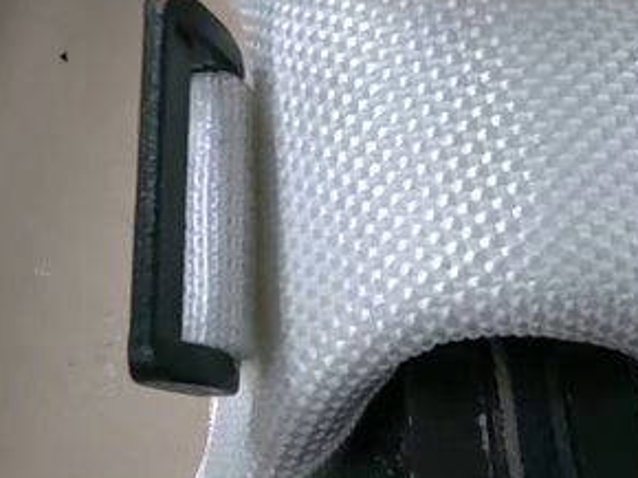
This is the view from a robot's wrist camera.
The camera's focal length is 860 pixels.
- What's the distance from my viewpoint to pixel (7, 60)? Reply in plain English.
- 13.5cm or so.
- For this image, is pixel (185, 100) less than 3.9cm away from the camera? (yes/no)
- no
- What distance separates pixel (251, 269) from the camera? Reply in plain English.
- About 7.4cm.
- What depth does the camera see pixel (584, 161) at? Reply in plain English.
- Pixel (584, 161) sits about 6.7cm away.
